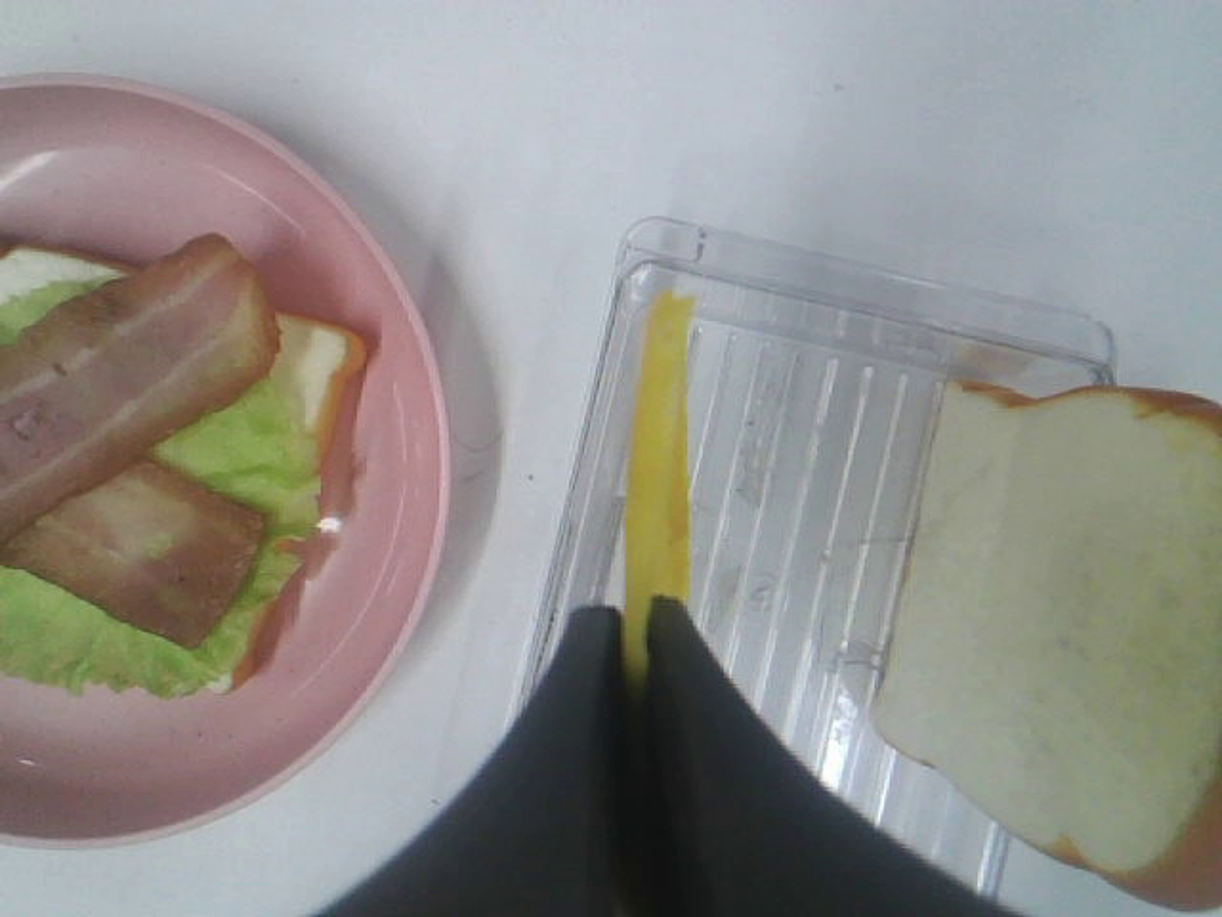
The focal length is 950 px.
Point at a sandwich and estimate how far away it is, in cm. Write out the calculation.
Position in the image: (172, 402)
Edges: (182, 247), (182, 694)
Size in pixels = 694 - 247 = 447 px
Actual size ≈ 12.3 cm
Depth = focal length * actual size / size in pixels = 950 * 12.3 / 447 = 26.1 cm
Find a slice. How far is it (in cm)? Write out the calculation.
Position in the image: (1054, 679)
Edges: (1047, 400), (1047, 851)
Size in pixels = 851 - 400 = 451 px
Actual size ≈ 10.1 cm
Depth = focal length * actual size / size in pixels = 950 * 10.1 / 451 = 21.3 cm
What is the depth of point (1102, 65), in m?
0.30
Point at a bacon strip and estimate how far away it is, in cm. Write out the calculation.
Position in the image: (128, 362)
Edges: (64, 304), (151, 444)
Size in pixels = sqrt((151 - 64)^2 + (444 - 304)^2) = 165 px
Actual size ≈ 4.3 cm
Depth = focal length * actual size / size in pixels = 950 * 4.3 / 165 = 24.8 cm
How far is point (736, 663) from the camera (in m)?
0.30
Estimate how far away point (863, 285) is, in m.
0.26
